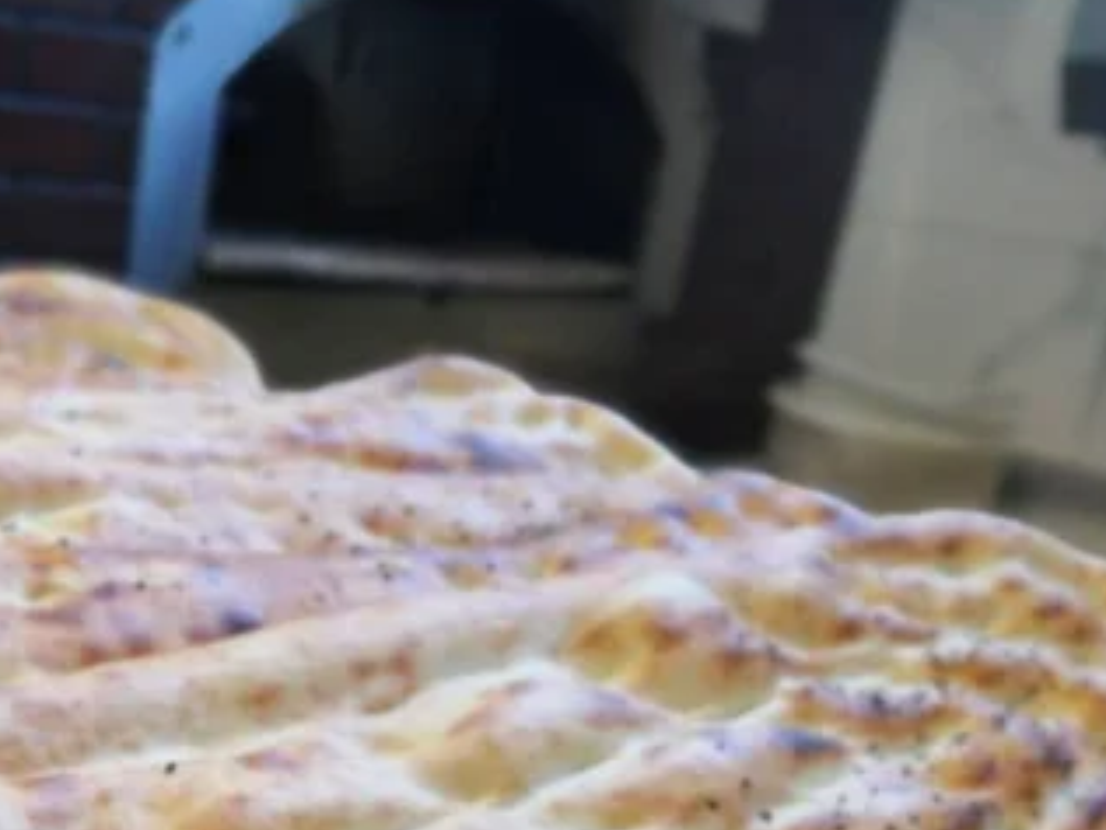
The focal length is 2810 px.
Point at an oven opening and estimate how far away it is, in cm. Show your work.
Position in the image: (435, 138)
Edges: (222, 141), (656, 138)
Apparent size = sqrt((656 - 222)**2 + (141 - 138)**2) = 434 px
Real size ~ 50.0 cm
Depth = focal length * real size / apparent size = 2810 * 50.0 / 434 = 323.7 cm
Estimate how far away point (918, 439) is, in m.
2.484
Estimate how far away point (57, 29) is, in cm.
288.3
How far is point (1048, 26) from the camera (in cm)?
237.6
